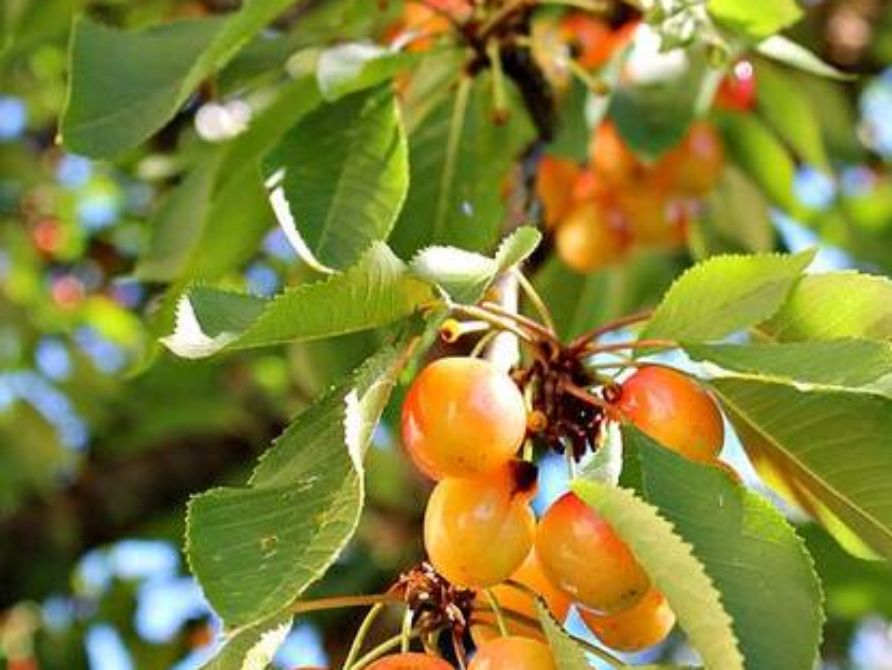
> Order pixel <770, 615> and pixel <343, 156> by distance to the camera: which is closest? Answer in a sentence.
Looking at pixel <770, 615> and pixel <343, 156>, what sits nearer the lens is pixel <770, 615>.
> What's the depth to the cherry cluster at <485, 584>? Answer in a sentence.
From the viewpoint of this photo, the cherry cluster at <485, 584> is 44.9 centimetres away.
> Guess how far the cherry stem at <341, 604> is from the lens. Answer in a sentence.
In this image, the depth of the cherry stem at <341, 604> is roughly 46.6 centimetres.
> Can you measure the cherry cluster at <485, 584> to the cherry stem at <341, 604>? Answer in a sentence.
The distance separating the cherry cluster at <485, 584> and the cherry stem at <341, 604> is roughly 3.0 centimetres.
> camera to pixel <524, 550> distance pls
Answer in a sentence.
Pixel <524, 550> lies at roughly 44.9 centimetres from the camera.
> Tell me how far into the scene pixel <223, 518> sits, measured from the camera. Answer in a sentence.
The depth at pixel <223, 518> is 43.7 centimetres.
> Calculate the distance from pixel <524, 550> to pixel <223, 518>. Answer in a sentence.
Pixel <223, 518> lies at a distance from pixel <524, 550> of about 4.9 centimetres.
